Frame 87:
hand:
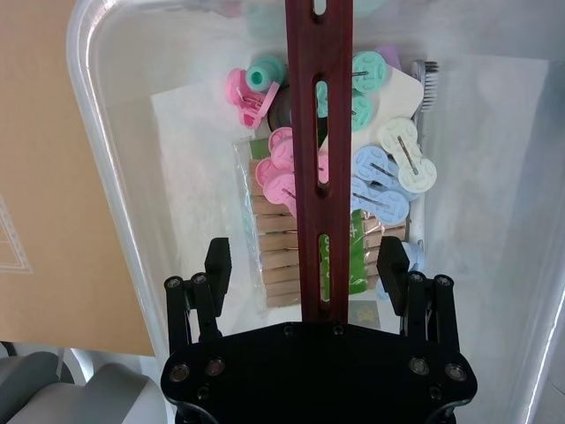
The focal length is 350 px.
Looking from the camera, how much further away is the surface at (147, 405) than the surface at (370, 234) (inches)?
10.1
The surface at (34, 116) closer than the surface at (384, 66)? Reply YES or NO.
NO.
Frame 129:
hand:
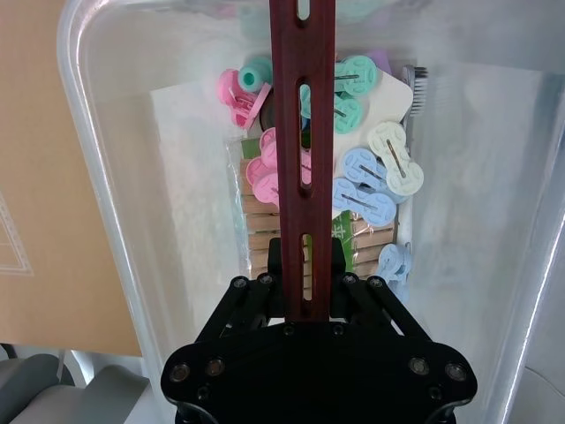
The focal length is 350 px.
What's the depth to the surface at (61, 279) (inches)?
17.7
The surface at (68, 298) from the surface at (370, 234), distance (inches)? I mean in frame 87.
16.2
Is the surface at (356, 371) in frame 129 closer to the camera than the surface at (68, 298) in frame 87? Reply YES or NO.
YES.
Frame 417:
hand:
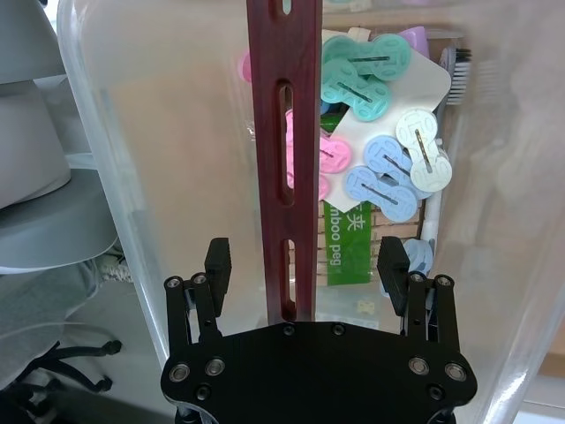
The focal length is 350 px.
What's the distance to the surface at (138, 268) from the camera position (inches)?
7.1
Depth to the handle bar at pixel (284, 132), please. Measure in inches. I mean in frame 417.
3.9
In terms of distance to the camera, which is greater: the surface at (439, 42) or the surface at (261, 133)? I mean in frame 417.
surface at (439, 42)
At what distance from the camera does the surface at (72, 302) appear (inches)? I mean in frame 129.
18.3
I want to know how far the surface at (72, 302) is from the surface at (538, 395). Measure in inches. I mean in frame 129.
50.4
